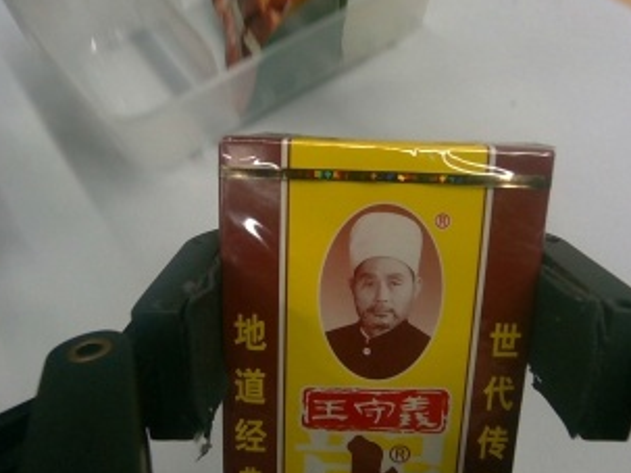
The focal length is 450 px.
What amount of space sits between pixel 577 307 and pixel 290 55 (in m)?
0.212

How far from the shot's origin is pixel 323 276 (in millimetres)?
83

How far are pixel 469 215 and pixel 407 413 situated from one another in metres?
0.039

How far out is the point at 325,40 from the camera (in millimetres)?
253

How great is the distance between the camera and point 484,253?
80 mm

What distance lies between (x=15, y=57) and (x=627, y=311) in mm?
384

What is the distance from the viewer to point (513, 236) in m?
0.079

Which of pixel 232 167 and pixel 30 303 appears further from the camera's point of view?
pixel 30 303

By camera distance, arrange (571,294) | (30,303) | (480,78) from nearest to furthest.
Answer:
1. (571,294)
2. (30,303)
3. (480,78)

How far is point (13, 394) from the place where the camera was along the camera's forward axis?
209 millimetres

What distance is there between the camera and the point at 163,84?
0.296 metres

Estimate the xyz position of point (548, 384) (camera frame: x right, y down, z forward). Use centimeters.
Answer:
(4.1, 2.6, 7.8)

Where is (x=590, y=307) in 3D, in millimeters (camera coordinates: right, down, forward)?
(42, 11, 68)

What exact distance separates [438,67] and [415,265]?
24.5 cm

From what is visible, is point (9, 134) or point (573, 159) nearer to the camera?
point (573, 159)

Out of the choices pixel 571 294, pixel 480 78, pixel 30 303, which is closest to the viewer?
pixel 571 294

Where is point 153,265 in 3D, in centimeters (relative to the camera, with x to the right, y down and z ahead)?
(-8.3, 1.5, 23.5)

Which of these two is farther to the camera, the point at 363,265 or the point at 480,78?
the point at 480,78

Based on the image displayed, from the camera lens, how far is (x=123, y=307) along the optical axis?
225 millimetres

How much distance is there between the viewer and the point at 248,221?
0.082 m

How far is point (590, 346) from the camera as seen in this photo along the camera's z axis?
0.067 meters

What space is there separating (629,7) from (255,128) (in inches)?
10.89

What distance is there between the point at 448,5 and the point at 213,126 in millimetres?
194
